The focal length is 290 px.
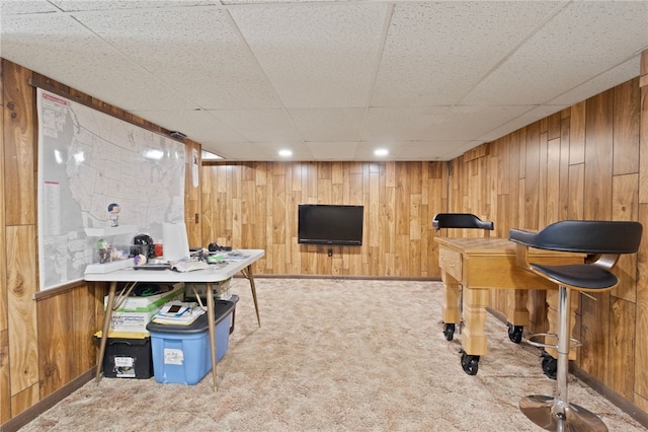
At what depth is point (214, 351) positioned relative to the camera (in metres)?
2.07

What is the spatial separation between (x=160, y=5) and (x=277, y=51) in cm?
54

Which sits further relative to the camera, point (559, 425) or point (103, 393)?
point (103, 393)

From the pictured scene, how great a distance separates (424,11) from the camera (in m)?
1.22

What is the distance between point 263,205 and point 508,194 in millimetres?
3691

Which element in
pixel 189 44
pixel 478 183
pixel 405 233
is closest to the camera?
pixel 189 44

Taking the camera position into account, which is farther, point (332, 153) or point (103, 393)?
point (332, 153)

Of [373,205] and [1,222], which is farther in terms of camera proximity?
[373,205]

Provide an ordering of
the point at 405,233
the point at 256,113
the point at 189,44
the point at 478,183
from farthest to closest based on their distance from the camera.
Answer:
the point at 405,233
the point at 478,183
the point at 256,113
the point at 189,44

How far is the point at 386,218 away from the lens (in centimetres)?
513

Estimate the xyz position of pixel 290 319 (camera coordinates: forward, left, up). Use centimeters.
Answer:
(332, 38, -117)

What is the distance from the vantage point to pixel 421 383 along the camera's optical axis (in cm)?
211

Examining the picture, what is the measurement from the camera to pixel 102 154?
7.29ft

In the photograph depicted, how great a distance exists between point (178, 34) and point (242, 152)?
3.00 m

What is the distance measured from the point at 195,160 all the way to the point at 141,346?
2235mm

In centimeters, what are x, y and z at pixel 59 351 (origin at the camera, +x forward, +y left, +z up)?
(192, 173, -88)

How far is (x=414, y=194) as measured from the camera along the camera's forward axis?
510 cm

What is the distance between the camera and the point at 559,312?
1.72 meters

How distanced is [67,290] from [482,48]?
291cm

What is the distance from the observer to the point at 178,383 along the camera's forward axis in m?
2.11

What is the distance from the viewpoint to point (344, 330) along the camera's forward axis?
3057 mm

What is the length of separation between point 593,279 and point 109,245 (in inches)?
125

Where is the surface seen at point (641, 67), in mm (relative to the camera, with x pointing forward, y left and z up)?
(1637, -1767, 826)
